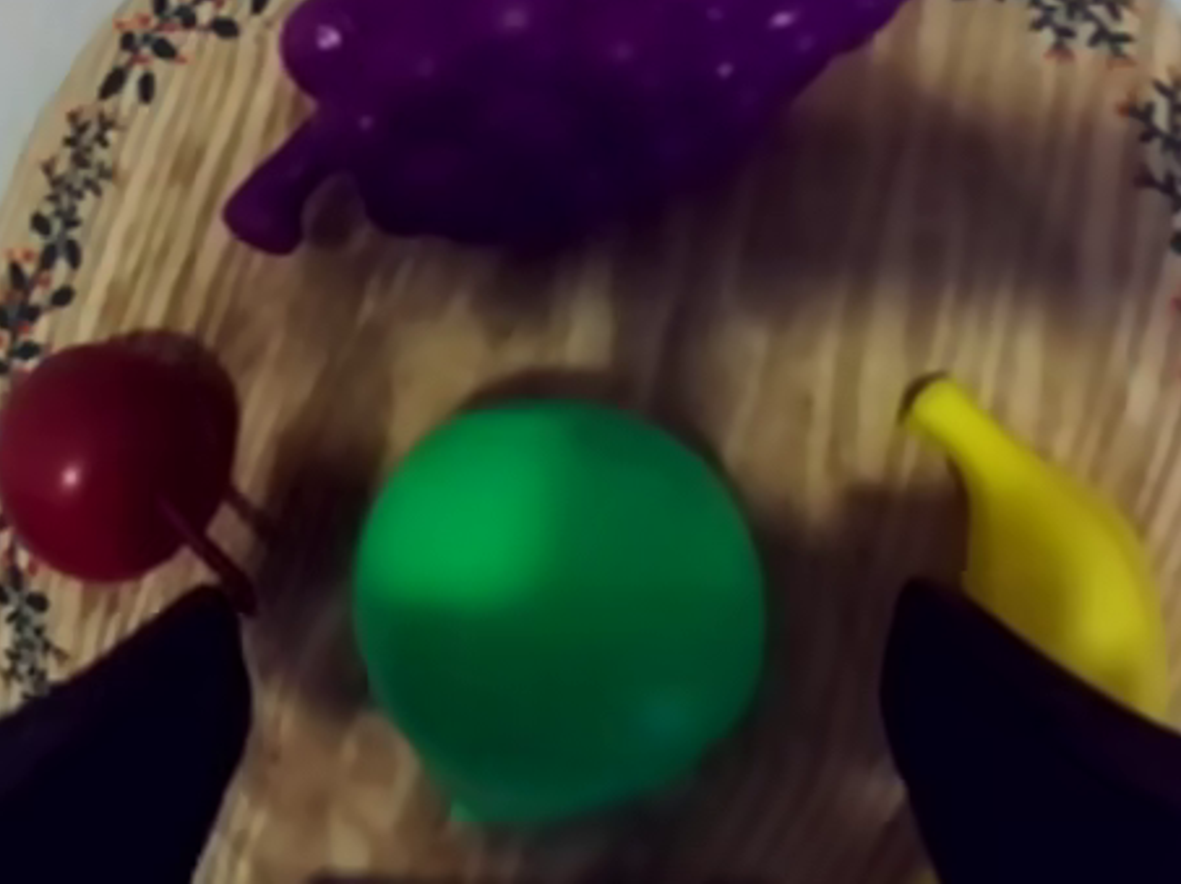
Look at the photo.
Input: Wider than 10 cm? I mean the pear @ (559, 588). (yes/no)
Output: no
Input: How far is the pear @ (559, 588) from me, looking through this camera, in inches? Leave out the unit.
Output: 5.3
